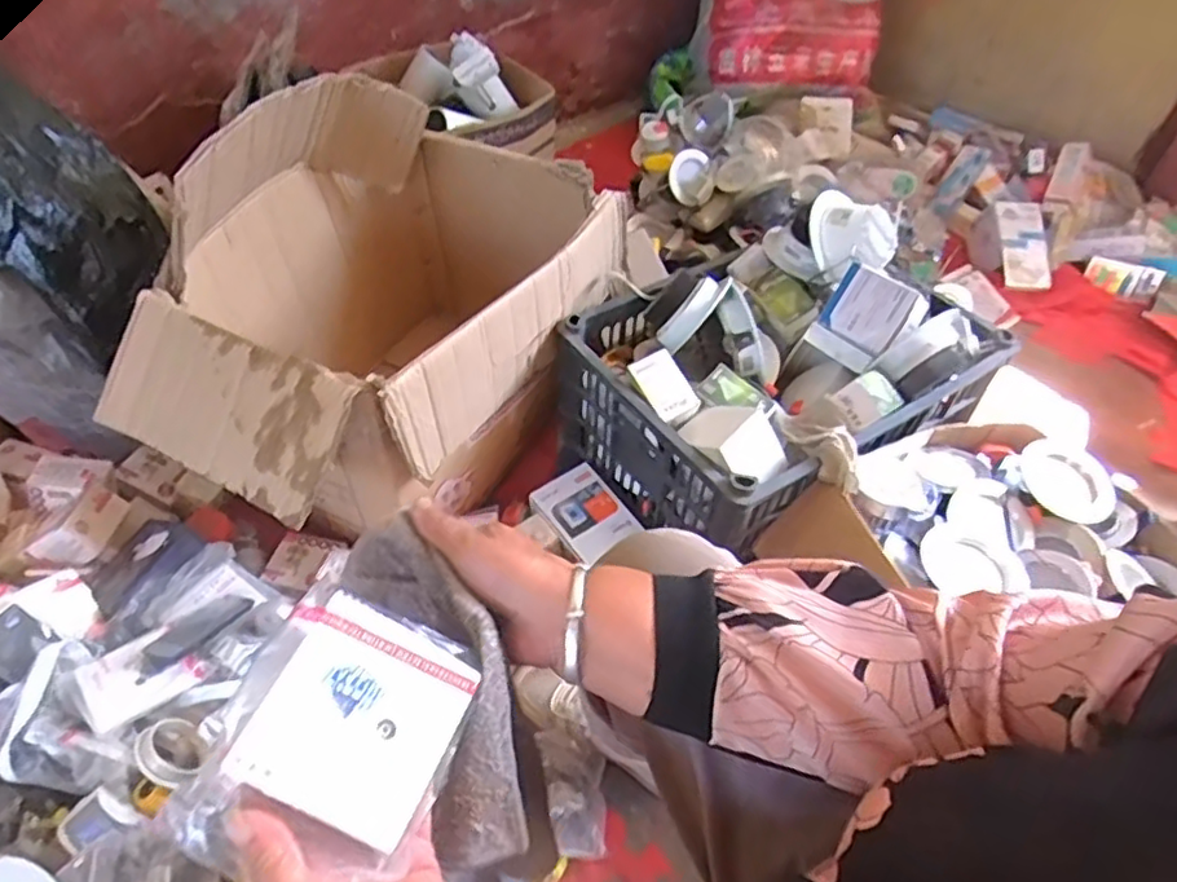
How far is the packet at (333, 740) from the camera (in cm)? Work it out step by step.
Edge pixels: (406, 622), (310, 819)
Physical size: about 10.4 cm
Size in the image = sqrt((406 - 310)^2 + (819 - 622)^2) = 219 px
Focal length: about 750 px
Distance = focal length * physical size / size in the image = 750 * 10.4 / 219 = 35.6 cm
